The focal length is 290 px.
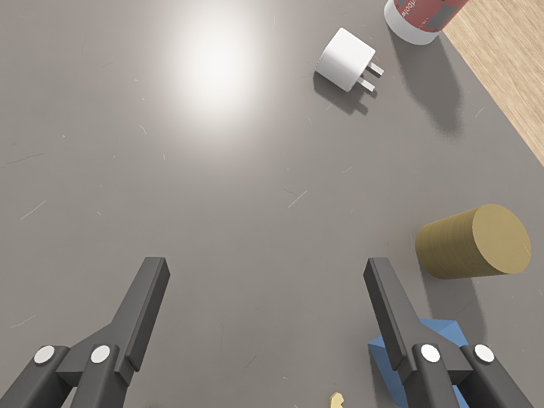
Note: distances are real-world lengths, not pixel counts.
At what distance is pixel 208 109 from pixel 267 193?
0.246 ft

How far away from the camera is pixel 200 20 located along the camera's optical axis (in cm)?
23.6

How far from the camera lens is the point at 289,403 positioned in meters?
0.166

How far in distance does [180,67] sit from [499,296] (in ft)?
0.976

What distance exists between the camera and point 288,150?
0.218m

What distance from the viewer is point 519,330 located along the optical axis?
0.717 ft

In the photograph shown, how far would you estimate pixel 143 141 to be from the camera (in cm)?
19.3

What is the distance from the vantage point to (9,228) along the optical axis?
0.523ft

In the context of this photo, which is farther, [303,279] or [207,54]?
[207,54]

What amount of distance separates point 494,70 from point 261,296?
89.99 inches

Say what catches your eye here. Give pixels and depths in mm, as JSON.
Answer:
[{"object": "cylinder", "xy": [474, 244], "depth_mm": 172}, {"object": "plug", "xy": [347, 62], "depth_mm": 228}]

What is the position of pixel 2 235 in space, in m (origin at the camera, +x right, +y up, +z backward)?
(-0.145, -0.017, -0.158)

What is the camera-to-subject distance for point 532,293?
0.232 metres

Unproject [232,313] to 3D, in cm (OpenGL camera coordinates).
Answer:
(-2.4, -6.5, -17.4)

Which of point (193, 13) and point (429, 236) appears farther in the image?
point (193, 13)

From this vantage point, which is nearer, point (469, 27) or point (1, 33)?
point (1, 33)

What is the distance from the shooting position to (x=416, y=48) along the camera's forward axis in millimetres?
291
